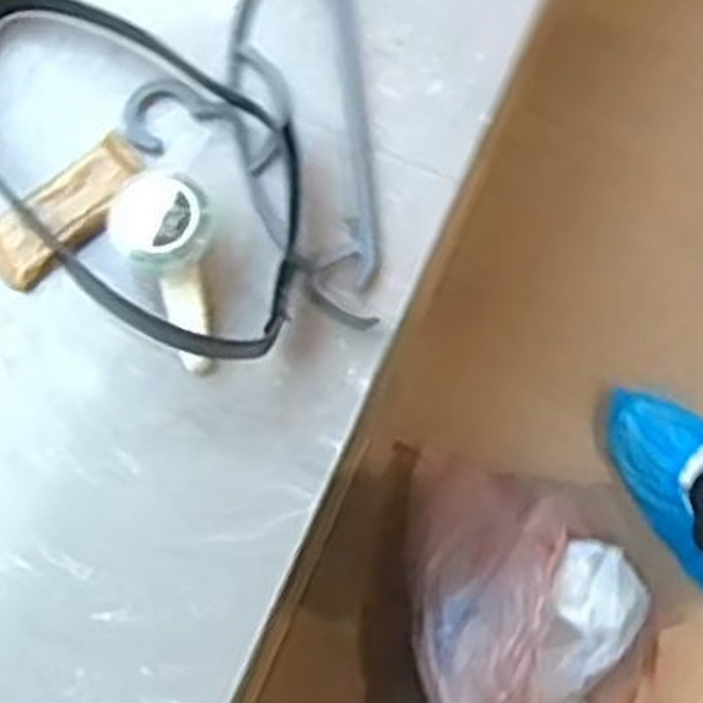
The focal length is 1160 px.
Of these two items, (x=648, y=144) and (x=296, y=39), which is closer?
(x=296, y=39)

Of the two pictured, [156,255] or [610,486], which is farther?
[610,486]

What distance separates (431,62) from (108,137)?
0.280 metres

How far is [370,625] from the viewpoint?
118.1cm

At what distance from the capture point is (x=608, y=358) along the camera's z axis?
1274mm

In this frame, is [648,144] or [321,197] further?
[648,144]

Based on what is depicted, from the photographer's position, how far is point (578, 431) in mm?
1259

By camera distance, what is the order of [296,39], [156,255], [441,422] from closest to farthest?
[156,255]
[296,39]
[441,422]

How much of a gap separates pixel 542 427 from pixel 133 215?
0.566 metres

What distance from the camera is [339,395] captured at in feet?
2.919

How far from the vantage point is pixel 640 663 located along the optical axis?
3.842 feet

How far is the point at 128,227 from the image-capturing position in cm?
85.7

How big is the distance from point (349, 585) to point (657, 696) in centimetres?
31.3

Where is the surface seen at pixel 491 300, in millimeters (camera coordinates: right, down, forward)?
(152, -57, 1255)

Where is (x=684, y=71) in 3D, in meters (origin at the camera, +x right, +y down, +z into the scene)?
(0.399, -0.334, 1.350)

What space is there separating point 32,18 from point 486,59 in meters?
0.387

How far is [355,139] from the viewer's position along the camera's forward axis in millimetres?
941

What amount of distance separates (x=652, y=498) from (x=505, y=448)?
0.508 ft

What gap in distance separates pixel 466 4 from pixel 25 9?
1.237ft

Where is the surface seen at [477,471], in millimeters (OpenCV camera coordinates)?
(123, 115, 1158)

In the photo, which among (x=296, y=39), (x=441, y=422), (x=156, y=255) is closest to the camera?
(x=156, y=255)

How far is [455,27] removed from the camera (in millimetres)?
982

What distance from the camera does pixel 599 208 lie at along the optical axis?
1289 mm
